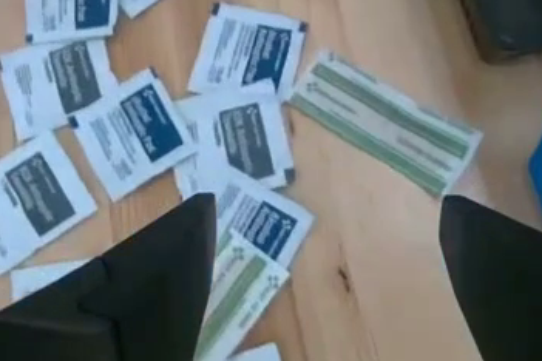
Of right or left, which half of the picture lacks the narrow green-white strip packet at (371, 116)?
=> Left.
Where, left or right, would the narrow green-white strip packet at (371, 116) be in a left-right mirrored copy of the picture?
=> Left.
